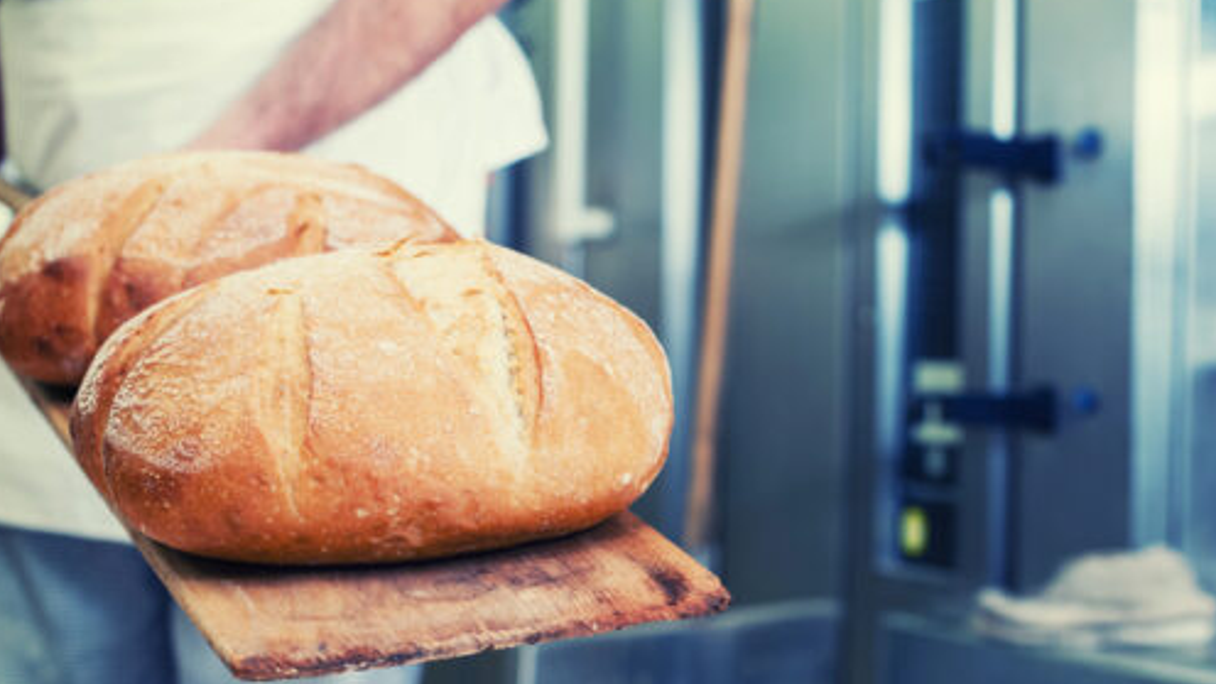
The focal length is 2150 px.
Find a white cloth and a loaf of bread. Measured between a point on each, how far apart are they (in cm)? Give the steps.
White cloth: pixel (1106, 604), depth ≈ 233.9 cm
Loaf of bread: pixel (376, 408), depth ≈ 107.1 cm
Difference across the image ≈ 59.0 cm
Depth difference = 233.9 - 107.1 = 126.8 cm
Total distance = sqrt(difference across the image^2 + depth difference^2) = sqrt(59.0^2 + 126.8^2) = 139.9 cm
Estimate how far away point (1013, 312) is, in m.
2.763
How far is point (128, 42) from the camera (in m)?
1.349
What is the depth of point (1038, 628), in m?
2.319
